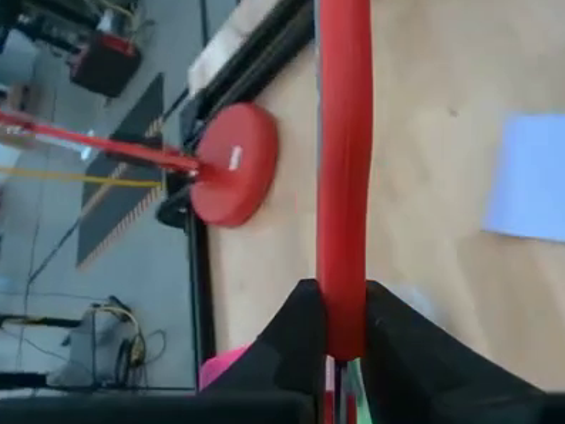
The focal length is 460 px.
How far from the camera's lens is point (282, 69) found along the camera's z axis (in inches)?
20.87

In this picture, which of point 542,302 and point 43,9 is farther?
point 43,9

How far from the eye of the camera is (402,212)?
0.35m

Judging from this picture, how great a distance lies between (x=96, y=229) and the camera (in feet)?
11.91

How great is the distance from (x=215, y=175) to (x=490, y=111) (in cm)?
31.4

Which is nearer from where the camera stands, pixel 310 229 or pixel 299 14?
pixel 310 229

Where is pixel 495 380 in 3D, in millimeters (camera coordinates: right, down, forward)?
(29, 23, 60)

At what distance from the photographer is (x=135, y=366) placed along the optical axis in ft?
8.48

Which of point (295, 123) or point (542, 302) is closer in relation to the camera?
point (542, 302)

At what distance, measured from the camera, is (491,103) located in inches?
12.42

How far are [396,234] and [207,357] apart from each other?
263 millimetres

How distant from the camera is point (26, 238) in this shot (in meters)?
5.33

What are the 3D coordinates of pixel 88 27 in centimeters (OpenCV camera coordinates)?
(-171.1, -163.2, 417.2)

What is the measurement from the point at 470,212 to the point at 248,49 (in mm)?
369

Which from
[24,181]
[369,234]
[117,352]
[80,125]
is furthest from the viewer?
[24,181]

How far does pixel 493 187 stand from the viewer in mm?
299

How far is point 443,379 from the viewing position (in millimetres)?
61

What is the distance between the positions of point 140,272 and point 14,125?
94.82 inches

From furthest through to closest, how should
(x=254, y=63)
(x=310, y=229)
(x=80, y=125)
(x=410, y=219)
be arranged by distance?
1. (x=80, y=125)
2. (x=254, y=63)
3. (x=310, y=229)
4. (x=410, y=219)

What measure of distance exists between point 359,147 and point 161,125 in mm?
3176

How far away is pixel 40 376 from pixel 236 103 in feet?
10.13

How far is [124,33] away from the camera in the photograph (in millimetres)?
4095

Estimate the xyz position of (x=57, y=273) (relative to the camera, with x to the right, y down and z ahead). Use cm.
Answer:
(-197.8, 54.8, 411.4)
